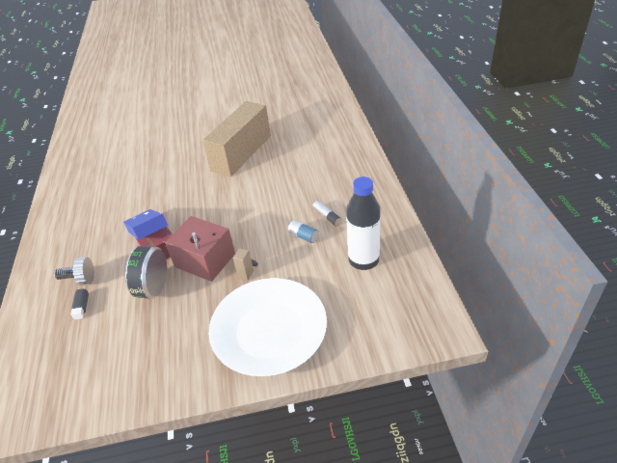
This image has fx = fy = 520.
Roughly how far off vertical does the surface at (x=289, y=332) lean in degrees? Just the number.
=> 90
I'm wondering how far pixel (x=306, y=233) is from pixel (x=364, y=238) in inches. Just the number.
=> 5.2
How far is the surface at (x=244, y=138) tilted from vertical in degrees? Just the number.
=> 0
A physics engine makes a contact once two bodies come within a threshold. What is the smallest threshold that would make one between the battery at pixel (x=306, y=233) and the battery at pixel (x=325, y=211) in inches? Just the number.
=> 1.4
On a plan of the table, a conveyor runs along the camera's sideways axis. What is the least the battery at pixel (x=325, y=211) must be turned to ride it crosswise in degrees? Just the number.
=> 33
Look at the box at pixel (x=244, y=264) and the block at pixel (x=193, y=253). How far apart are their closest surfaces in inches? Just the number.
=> 1.4
